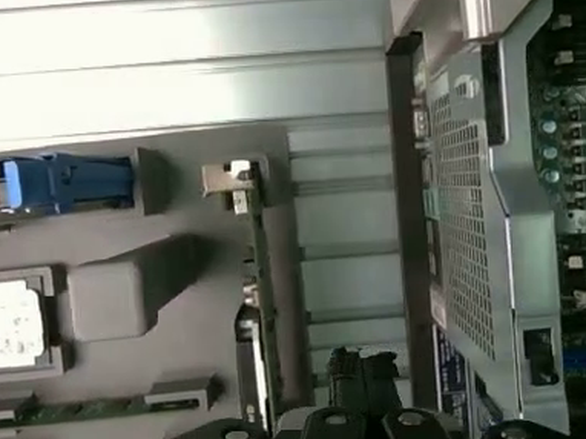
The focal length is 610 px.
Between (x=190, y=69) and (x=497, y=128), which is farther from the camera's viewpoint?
(x=190, y=69)

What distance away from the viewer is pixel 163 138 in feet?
1.210

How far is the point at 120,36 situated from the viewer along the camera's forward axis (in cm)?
37.0

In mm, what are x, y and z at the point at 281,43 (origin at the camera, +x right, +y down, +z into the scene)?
(-7, -107, 365)

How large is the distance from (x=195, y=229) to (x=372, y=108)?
0.130 m

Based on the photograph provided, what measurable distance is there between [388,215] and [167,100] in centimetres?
15.2

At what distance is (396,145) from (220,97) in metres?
0.111

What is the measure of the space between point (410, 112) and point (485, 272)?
0.141m

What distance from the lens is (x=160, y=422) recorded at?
37.7cm

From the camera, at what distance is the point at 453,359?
1.173 ft

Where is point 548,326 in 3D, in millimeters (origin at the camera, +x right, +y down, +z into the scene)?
(88, 37, 203)

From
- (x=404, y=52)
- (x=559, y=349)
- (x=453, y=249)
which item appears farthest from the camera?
(x=404, y=52)

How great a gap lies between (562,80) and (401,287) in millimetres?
156

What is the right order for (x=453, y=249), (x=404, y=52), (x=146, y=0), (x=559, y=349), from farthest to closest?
(x=146, y=0) > (x=404, y=52) > (x=453, y=249) > (x=559, y=349)

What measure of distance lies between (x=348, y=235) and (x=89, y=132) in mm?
171

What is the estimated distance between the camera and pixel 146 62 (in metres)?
0.371

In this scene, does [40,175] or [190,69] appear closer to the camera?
[40,175]

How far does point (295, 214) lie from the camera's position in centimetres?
37.3

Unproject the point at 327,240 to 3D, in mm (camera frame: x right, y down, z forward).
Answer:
(22, 13, 373)

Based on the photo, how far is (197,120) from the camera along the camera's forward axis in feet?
1.216

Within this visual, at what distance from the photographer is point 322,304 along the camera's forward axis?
1.235 ft

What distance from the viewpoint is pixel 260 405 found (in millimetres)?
300

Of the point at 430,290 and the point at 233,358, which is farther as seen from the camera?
the point at 233,358
